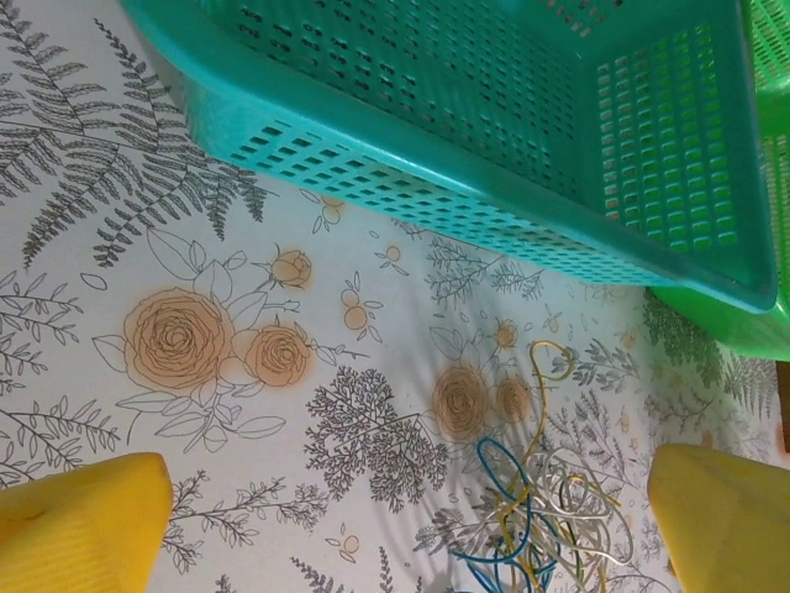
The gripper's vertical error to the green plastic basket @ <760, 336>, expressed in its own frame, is 12.5 centimetres down.
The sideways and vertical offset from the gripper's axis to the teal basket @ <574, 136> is 13.3 centimetres right and 2.2 centimetres up.
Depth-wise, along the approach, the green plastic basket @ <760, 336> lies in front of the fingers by 26.4 centimetres.
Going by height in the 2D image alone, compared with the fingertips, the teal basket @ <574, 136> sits higher.
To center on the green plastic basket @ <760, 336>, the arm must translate right.
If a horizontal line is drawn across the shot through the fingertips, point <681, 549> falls below it.
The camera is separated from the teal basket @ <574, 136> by 37.0 centimetres.
